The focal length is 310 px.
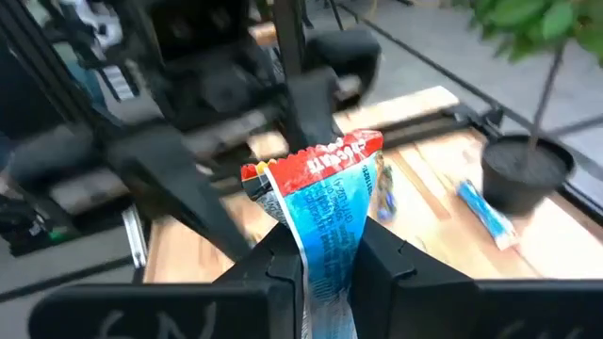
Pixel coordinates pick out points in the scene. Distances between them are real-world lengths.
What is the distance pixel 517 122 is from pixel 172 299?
7.835 ft

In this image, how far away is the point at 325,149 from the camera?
0.080 meters

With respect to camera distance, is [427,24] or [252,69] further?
[427,24]

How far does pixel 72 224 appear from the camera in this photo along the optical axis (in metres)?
0.144

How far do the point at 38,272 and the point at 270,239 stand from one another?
2.258 metres

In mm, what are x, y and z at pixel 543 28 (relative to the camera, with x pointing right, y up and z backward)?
(214, 121, -267)

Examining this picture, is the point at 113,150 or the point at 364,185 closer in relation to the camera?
the point at 364,185

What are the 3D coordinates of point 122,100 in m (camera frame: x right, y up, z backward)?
(-0.911, 0.344, -1.573)

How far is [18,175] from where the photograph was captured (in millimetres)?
118

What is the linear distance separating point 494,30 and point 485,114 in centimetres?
36.4

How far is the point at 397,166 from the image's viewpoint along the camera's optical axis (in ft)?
2.081

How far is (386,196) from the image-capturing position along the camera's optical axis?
55.2 cm

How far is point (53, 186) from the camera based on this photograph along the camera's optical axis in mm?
131

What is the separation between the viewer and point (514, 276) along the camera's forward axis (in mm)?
431

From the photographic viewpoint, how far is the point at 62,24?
1314mm

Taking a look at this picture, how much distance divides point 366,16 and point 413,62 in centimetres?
153.4

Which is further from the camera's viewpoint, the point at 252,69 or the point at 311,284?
the point at 252,69
